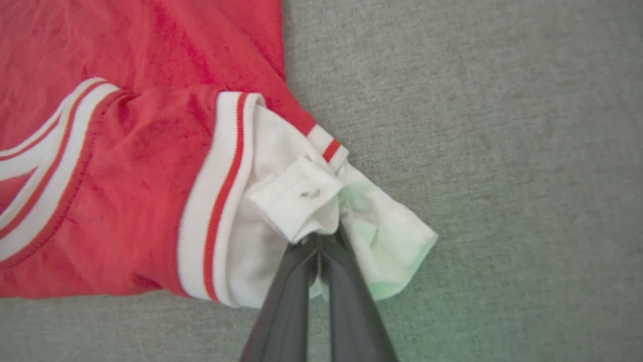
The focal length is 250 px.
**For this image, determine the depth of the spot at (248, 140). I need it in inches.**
3.6

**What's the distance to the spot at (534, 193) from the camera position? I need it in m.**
0.086

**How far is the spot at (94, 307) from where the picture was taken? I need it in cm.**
11.6

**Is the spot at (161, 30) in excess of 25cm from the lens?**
no

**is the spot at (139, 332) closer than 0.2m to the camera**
yes

